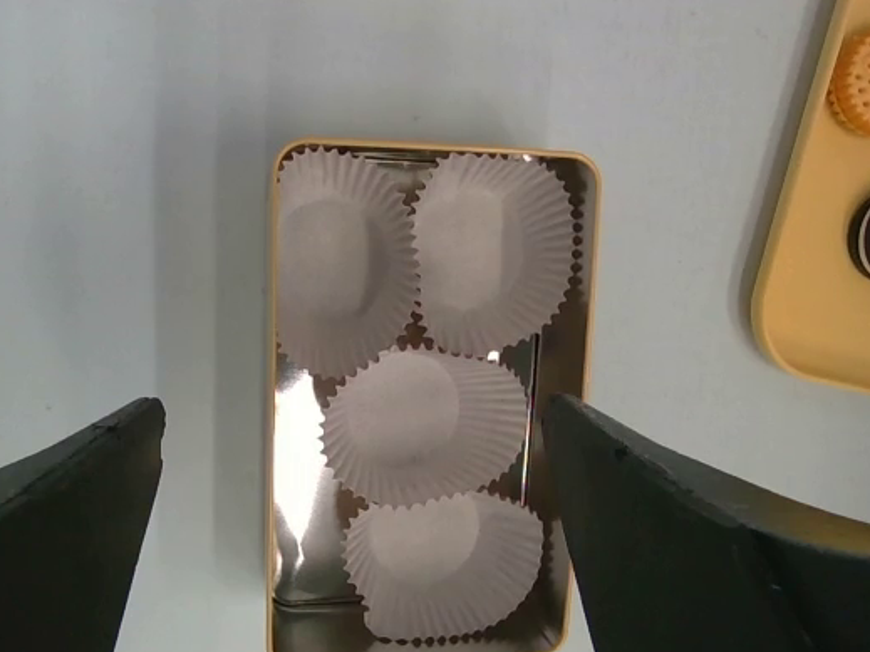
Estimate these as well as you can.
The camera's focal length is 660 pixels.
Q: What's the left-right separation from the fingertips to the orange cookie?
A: Lining my fingers up with the orange cookie takes a sideways move of 8.5 in right.
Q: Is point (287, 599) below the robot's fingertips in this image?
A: Yes.
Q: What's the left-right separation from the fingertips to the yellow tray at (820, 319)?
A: Lining my fingers up with the yellow tray at (820, 319) takes a sideways move of 8.6 in right.
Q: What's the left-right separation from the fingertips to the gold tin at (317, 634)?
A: Lining my fingers up with the gold tin at (317, 634) takes a sideways move of 0.6 in left.
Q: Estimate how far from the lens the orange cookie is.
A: From where the picture was taken, the orange cookie is about 10.9 in away.
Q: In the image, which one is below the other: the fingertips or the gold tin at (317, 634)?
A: The gold tin at (317, 634) appears below the fingertips in the image.
